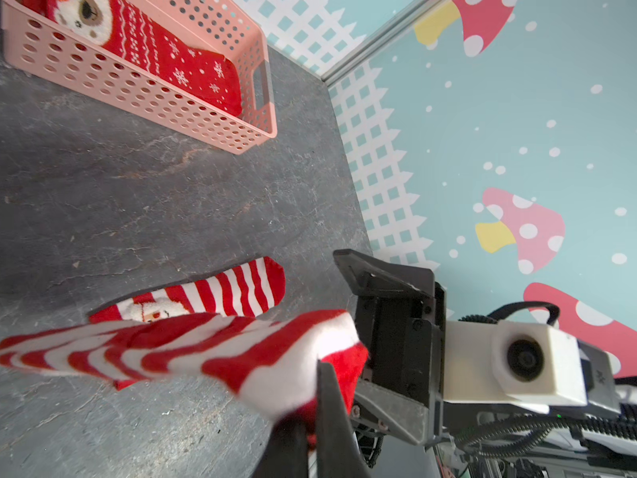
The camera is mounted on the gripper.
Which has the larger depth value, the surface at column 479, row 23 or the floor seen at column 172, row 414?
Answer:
The surface at column 479, row 23.
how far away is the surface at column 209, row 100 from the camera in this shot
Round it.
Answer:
39 cm.
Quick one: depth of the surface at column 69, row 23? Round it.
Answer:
25 cm.
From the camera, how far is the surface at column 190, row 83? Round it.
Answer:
37 cm.
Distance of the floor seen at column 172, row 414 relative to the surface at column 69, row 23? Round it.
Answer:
39 cm.
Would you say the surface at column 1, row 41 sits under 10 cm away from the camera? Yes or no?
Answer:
No.
